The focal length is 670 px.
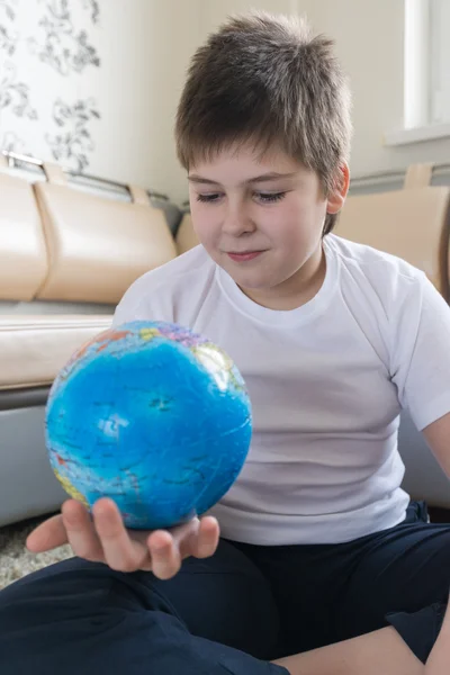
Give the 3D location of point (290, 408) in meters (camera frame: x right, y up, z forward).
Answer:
(0.09, -0.10, 0.96)

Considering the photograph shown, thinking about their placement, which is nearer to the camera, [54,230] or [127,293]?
[127,293]

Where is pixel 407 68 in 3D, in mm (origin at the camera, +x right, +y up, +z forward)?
(688, 1014, 2539)

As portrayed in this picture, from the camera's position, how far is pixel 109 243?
240 cm

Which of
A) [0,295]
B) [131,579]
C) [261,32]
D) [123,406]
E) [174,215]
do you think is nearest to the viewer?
[123,406]

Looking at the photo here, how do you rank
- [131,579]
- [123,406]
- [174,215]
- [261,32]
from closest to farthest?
[123,406], [131,579], [261,32], [174,215]

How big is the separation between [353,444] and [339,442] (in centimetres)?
2

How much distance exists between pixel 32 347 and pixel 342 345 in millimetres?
780

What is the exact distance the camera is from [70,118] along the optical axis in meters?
2.65

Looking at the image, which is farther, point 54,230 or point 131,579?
point 54,230

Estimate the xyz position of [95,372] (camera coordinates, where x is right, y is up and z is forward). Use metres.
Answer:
(-0.12, -0.03, 0.64)

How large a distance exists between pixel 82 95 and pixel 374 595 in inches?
93.2

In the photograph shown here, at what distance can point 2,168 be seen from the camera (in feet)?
7.50

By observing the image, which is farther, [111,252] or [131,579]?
[111,252]

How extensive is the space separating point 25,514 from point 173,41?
2371 mm

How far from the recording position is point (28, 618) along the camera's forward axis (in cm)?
71

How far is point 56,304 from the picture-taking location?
2.37m

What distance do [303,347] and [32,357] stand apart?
742mm

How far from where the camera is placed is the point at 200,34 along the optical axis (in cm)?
322

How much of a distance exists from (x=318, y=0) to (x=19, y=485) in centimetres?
225

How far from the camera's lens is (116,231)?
8.05ft

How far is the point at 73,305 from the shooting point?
2416 mm

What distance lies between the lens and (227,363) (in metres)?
0.70
